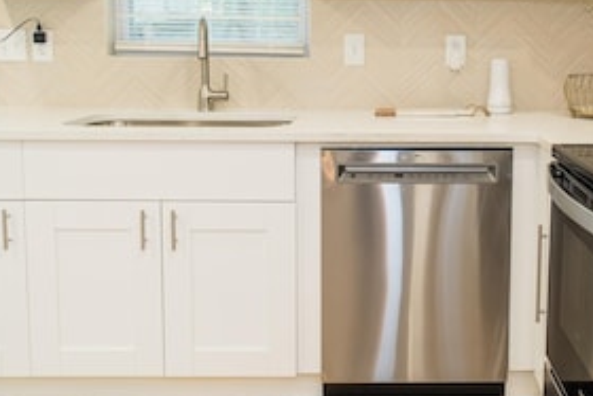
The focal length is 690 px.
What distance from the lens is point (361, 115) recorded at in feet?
8.26

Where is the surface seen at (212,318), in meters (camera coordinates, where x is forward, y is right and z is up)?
(2.29, -0.24, -0.36)

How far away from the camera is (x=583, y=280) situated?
1.48 meters

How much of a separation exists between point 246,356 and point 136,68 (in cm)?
119

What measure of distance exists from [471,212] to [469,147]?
0.67 feet

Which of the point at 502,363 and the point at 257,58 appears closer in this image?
the point at 502,363

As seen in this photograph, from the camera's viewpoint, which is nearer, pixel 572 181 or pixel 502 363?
pixel 572 181

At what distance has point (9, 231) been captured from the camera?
2.31 metres

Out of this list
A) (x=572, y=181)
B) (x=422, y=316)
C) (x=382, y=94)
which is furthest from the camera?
(x=382, y=94)

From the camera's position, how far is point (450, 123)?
2219 millimetres

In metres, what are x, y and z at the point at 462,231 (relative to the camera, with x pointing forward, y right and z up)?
(2.10, 0.51, -0.10)

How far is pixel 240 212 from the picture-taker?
220 centimetres

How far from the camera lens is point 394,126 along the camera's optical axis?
2165 mm

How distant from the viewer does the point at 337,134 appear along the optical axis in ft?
6.85

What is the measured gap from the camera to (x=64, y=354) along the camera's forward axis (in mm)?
2376

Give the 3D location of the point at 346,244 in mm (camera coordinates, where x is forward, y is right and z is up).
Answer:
(2169, 162, -139)

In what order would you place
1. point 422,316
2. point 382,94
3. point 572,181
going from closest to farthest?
1. point 572,181
2. point 422,316
3. point 382,94

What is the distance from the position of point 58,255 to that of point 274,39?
3.59ft

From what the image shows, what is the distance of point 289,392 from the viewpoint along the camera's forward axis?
238 centimetres

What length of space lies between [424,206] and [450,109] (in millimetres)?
644

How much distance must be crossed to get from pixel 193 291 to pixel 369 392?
26.0 inches

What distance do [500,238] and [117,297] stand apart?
1.20m
